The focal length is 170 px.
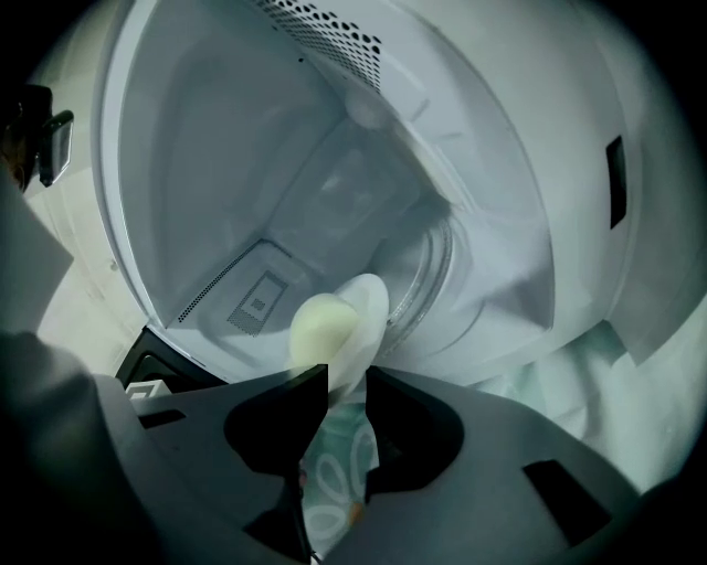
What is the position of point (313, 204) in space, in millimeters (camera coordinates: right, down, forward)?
(-68, -144, 287)

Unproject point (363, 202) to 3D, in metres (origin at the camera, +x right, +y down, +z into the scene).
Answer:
(0.024, -0.139, 0.271)

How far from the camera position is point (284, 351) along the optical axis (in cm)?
24.6

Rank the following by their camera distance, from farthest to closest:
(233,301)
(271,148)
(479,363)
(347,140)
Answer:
(233,301) → (347,140) → (271,148) → (479,363)

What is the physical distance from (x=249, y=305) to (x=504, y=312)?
32.4 cm

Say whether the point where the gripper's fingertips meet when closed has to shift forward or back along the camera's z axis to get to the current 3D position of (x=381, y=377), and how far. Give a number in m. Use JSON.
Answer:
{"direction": "back", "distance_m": 0.029}

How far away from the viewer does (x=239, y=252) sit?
263 mm

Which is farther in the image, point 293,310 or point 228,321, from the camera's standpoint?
point 293,310

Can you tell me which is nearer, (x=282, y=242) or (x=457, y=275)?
(x=457, y=275)

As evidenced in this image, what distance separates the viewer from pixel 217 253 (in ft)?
0.691

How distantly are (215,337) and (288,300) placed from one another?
0.152 metres

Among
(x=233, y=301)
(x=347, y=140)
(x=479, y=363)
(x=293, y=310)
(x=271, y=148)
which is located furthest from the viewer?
(x=293, y=310)

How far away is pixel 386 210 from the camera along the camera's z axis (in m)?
0.269

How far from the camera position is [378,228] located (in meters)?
0.279

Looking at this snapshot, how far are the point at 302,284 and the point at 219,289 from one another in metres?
0.165

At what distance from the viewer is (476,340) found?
7.3 centimetres

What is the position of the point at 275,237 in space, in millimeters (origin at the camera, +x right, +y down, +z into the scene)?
(-159, -96, 334)

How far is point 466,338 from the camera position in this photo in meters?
0.079

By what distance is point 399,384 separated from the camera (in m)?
0.069

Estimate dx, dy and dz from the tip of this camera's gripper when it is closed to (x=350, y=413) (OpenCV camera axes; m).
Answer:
(0.008, 0.085, 0.043)

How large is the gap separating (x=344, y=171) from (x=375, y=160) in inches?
2.09

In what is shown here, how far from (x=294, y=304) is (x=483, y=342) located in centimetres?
30.7

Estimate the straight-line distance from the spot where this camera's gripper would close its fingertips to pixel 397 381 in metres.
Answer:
0.045

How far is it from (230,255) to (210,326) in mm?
119

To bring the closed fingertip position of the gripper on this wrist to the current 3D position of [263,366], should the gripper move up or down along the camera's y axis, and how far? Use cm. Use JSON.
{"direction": "down", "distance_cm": 6.9}

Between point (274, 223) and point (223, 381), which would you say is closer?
point (223, 381)

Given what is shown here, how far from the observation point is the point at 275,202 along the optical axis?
0.270 metres
